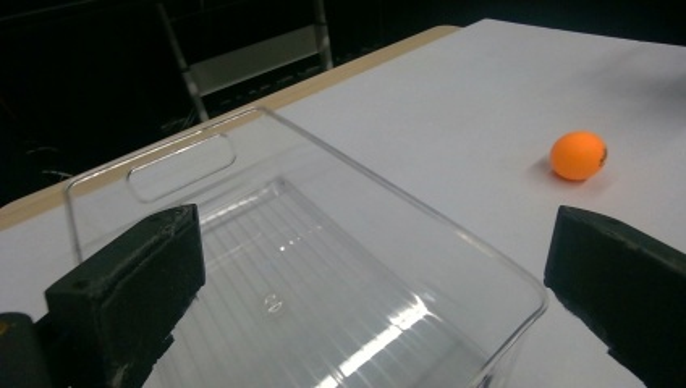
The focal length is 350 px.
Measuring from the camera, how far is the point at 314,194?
325 mm

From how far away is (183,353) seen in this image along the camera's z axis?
22.1 centimetres

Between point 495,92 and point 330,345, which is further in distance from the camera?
point 495,92

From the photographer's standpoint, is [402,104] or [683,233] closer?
[683,233]

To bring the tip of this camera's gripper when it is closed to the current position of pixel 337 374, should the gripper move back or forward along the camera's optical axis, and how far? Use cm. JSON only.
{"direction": "forward", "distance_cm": 8.8}

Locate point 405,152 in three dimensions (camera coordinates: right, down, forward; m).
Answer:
(0.064, -0.043, 0.362)

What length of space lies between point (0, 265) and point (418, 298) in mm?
357

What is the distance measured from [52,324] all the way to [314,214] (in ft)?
0.827

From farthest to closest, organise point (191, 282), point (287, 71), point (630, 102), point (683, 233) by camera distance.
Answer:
point (287, 71), point (630, 102), point (683, 233), point (191, 282)

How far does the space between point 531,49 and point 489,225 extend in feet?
1.273

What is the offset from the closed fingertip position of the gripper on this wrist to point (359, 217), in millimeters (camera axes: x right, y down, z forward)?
(4, 11, 164)

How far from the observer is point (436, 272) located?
0.720 ft

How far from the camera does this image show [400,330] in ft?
0.711

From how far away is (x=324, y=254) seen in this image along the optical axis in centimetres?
27.0

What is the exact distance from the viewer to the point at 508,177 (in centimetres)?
31.7

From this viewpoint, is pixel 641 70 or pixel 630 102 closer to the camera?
pixel 630 102

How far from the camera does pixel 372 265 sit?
0.845 ft

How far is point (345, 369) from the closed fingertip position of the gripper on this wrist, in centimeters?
13.0

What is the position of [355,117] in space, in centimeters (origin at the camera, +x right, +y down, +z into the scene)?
(1.5, -9.4, 43.0)

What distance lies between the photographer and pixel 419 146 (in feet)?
1.213

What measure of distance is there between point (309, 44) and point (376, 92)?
5.303 feet

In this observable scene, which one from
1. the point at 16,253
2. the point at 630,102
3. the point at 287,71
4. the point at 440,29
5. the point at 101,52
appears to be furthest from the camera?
the point at 287,71

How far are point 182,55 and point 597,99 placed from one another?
1.528 meters

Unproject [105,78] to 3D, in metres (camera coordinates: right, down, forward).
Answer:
(-0.792, -0.388, 1.164)

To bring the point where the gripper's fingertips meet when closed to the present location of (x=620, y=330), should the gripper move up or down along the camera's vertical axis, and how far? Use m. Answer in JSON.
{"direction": "down", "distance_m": 0.017}

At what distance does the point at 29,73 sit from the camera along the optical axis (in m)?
1.043

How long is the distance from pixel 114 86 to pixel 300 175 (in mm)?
1174
